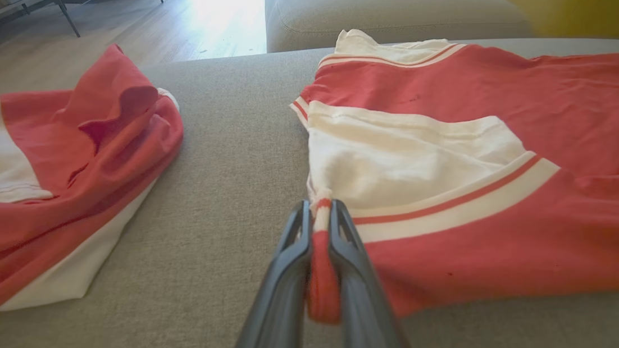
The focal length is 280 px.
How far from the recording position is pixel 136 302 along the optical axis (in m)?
0.137

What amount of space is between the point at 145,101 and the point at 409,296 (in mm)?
195

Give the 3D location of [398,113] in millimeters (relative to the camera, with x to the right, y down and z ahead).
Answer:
(67, -46, 204)

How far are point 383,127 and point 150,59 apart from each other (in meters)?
1.334

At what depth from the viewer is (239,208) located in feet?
0.555

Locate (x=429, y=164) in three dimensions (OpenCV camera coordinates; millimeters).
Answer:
(65, -5, 148)

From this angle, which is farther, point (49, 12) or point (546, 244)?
point (49, 12)

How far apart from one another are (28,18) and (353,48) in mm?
2675

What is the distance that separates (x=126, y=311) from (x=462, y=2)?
29.02 inches

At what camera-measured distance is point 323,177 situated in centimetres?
13.1

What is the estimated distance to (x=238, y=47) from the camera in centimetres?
122.5

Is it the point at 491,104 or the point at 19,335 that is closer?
the point at 19,335

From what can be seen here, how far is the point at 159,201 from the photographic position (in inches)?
6.93

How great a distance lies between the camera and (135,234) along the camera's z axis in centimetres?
16.1

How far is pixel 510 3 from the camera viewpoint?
0.583 metres

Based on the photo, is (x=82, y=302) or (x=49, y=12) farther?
(x=49, y=12)

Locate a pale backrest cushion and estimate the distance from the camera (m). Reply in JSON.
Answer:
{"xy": [386, 3], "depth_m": 0.548}

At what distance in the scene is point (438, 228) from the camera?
123 mm
